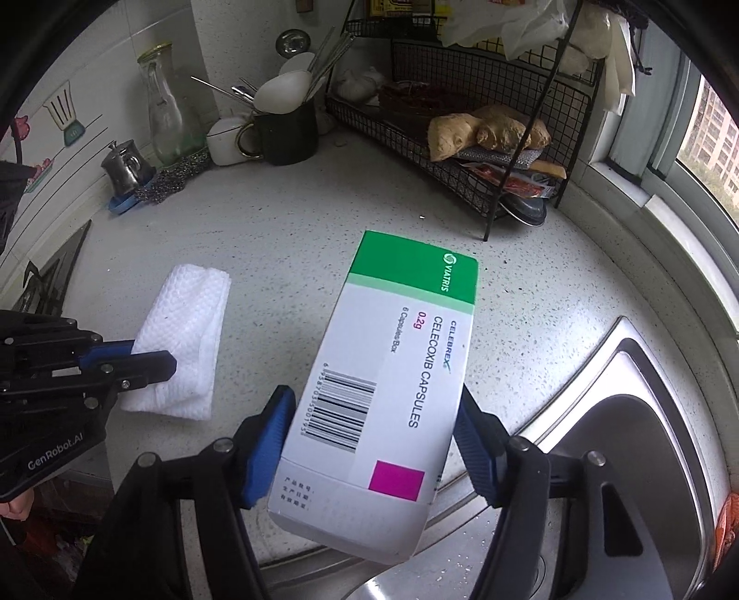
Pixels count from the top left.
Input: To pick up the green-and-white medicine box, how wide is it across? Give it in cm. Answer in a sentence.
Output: The span of the green-and-white medicine box from edge to edge is 5.5 centimeters.
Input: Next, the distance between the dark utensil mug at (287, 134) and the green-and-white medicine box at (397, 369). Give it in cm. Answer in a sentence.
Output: The direct distance between the dark utensil mug and the green-and-white medicine box works out to 36.4 centimeters.
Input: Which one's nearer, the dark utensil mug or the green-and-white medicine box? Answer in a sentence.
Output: Of the dark utensil mug and the green-and-white medicine box, the shallower in depth is the green-and-white medicine box.
